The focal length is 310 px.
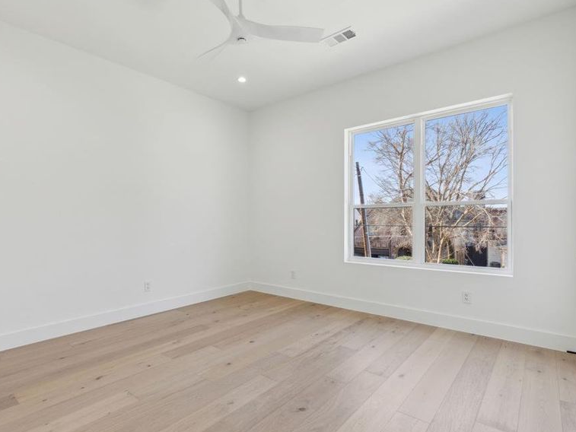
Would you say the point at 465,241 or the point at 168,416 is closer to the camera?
the point at 168,416

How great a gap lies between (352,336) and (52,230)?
10.4 ft

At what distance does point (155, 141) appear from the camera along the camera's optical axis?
13.0ft

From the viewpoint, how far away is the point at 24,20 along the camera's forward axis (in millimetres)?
2746

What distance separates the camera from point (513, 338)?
3015mm

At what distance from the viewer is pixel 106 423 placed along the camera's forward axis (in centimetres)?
173

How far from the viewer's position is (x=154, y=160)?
3925 millimetres

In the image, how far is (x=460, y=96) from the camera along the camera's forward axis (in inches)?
132

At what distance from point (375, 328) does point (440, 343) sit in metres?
0.62

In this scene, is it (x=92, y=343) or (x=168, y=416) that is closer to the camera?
(x=168, y=416)

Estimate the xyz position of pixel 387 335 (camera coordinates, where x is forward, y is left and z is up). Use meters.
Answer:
(3.18, -0.99, -1.19)

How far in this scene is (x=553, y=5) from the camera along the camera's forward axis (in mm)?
2806

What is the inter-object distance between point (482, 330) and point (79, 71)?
491 centimetres

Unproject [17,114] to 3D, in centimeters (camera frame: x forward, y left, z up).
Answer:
(284, 255, 96)

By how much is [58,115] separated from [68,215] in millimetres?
1029

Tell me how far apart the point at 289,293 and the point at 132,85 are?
3.46 m

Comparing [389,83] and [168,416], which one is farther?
[389,83]

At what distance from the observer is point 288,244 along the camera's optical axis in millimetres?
4740

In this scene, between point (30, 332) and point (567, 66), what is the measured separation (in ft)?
17.7

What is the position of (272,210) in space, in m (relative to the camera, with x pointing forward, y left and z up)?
(4.93, 0.25, 0.09)

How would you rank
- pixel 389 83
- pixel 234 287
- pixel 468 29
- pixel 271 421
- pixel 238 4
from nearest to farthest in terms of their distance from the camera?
pixel 271 421, pixel 238 4, pixel 468 29, pixel 389 83, pixel 234 287

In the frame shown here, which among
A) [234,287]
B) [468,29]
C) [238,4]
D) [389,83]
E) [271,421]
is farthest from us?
[234,287]

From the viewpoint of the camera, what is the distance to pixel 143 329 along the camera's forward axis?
3291 millimetres
